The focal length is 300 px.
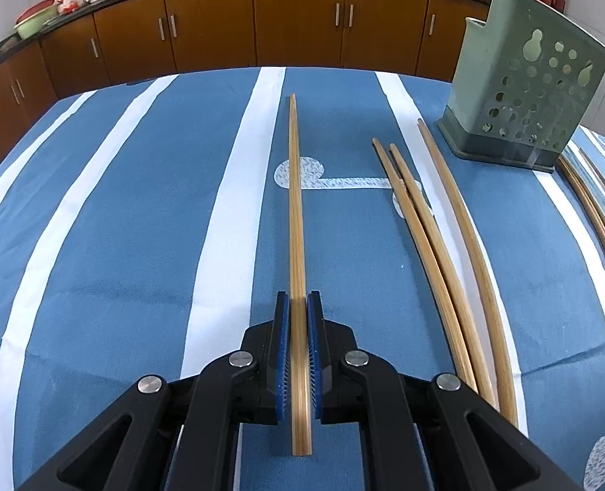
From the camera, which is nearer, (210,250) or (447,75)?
(210,250)

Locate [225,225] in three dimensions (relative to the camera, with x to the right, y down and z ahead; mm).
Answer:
(-42, -11, 158)

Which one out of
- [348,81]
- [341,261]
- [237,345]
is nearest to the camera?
[237,345]

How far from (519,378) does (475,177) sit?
147mm

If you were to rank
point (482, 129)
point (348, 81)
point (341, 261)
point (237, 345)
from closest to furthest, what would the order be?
point (237, 345) < point (341, 261) < point (482, 129) < point (348, 81)

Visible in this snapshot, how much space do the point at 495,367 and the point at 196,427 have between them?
132 millimetres

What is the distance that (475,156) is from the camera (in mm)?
201

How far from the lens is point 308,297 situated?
115mm

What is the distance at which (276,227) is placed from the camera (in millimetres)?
158

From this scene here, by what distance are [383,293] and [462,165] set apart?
0.14m

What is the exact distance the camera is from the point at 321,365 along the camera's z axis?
0.250 feet

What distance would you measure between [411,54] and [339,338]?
1.45 metres

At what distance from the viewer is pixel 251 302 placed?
132 millimetres

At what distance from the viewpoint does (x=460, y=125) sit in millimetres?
196

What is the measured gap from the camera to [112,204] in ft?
0.55

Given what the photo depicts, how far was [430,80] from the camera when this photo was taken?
294mm

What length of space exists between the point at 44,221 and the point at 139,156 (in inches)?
3.64

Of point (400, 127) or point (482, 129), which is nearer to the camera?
point (482, 129)

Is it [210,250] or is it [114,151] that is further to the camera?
[114,151]

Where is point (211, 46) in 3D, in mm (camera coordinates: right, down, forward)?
(-396, -857, 1025)

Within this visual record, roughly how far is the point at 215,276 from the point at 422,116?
22.6cm

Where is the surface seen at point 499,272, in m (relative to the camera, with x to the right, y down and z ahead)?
(0.114, 0.017, 0.143)

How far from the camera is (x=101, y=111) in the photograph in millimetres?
248
